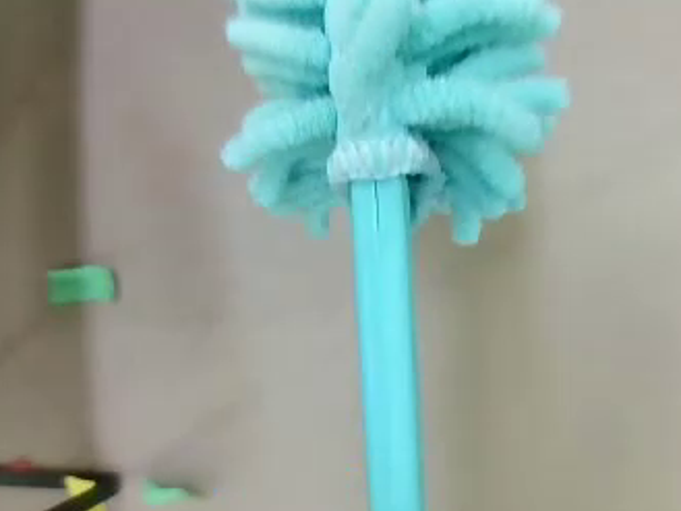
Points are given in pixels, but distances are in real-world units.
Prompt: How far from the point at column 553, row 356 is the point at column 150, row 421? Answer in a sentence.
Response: The point at column 150, row 421 and the point at column 553, row 356 sit about 22.6 cm from each other.

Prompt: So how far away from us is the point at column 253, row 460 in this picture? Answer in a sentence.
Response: Measured from the camera, the point at column 253, row 460 is 39.9 cm away.

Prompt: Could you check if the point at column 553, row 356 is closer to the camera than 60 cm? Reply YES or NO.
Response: YES

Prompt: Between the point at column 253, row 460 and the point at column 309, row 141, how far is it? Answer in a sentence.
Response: The distance of the point at column 309, row 141 from the point at column 253, row 460 is about 30.7 cm.

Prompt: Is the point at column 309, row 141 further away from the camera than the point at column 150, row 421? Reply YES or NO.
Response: NO

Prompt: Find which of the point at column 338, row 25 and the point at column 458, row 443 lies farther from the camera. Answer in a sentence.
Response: Of the pair the point at column 338, row 25 and the point at column 458, row 443, the one farther out is the point at column 458, row 443.

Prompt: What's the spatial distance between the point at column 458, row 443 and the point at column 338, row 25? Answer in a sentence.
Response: A straight line from the point at column 458, row 443 to the point at column 338, row 25 would be 30.4 cm long.

